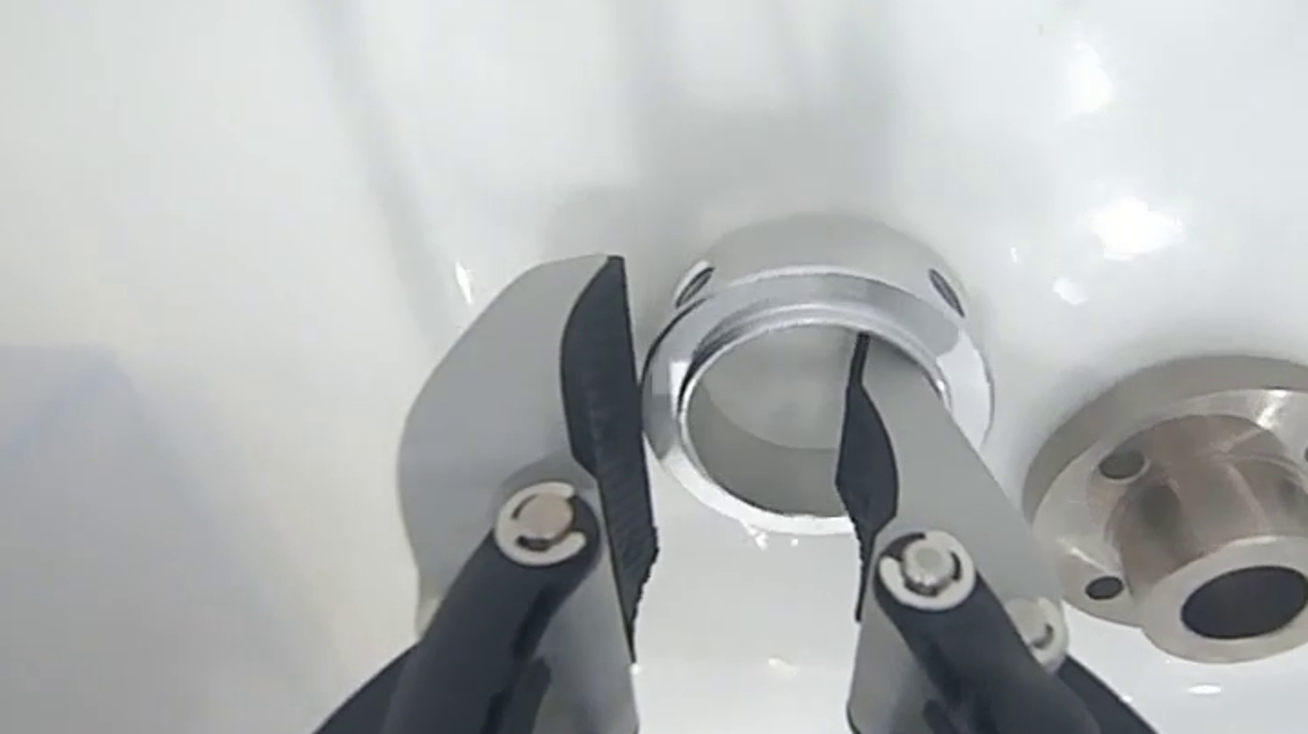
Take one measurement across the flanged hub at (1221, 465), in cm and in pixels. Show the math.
Real span ≈ 4.6 cm
Opposite edges: (1144, 635), (1270, 358)
Span in pixels = √((1270 − 1144)² + (635 − 358)²) = 304 px
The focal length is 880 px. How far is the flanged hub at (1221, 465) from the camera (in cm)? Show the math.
Depth = focal length × real span / span in pixels = 880 × 4.6 / 304 = 13.3 cm
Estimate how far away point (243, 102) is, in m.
0.12
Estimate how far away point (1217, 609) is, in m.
0.13
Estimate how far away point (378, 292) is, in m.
0.13
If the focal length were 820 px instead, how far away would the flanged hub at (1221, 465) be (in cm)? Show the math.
Depth = focal length × real span / span in pixels = 820 × 4.6 / 304 = 12.4 cm
